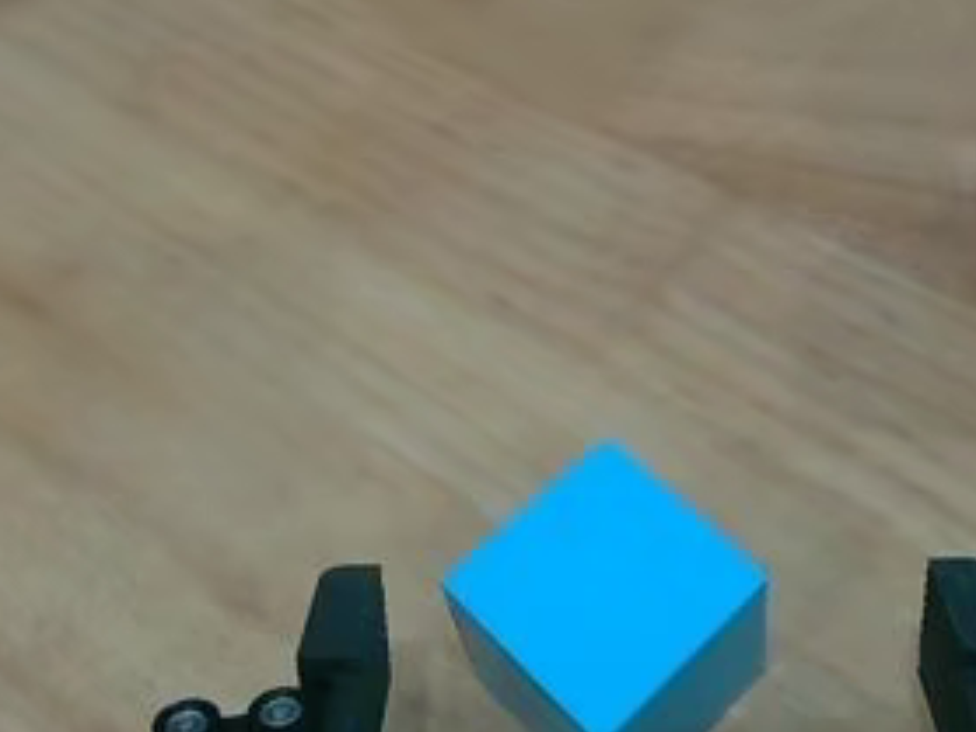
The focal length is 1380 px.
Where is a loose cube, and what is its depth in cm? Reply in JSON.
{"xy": [610, 607], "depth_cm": 17.1}
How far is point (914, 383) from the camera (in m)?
0.222
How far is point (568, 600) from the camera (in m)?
0.172
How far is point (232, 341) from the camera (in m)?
0.242
